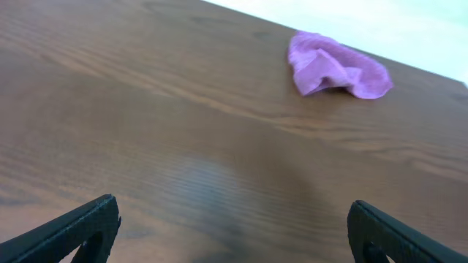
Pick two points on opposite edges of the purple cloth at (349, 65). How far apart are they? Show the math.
Physical span ≈ 18.3 cm
Opposite edges: (290, 62), (384, 67)
Span in the image = √((384 - 290)² + (67 - 62)²) = 94 px
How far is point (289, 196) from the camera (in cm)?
28.0
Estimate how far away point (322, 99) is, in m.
0.418
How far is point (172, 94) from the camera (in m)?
0.343
